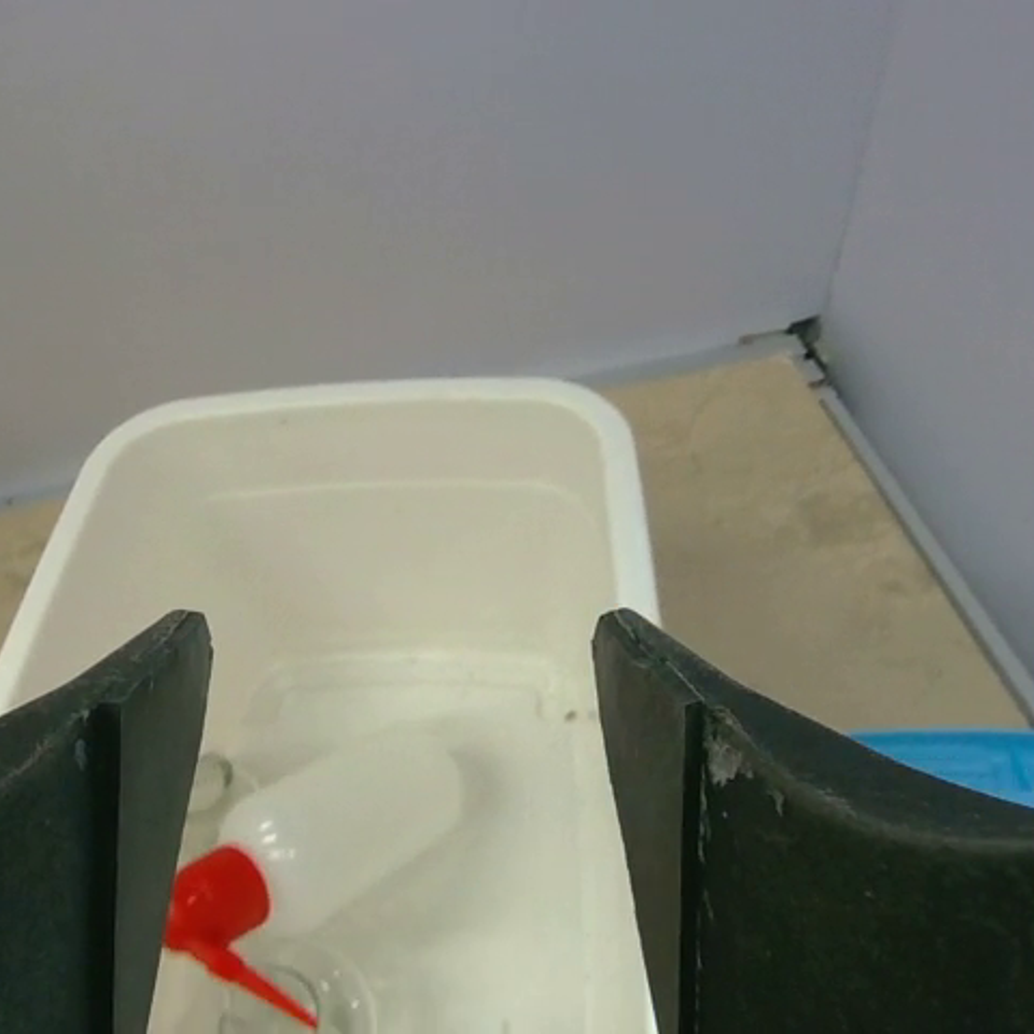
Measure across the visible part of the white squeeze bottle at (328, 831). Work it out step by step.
Actual span: about 12.7 cm
Endpoints: (225, 980), (397, 732)
Span in the image = sqrt((397 - 225)^2 + (980 - 732)^2) = 302 px
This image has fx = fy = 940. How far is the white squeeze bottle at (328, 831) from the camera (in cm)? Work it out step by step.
Distance from the camera = focal length * actual span / span in the image = 940 * 12.7 / 302 = 39.5 cm
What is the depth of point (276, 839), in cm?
37.6
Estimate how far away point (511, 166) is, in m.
0.556
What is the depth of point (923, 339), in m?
0.556
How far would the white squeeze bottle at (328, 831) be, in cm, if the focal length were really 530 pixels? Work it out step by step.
Distance from the camera = focal length * actual span / span in the image = 530 * 12.7 / 302 = 22.3 cm
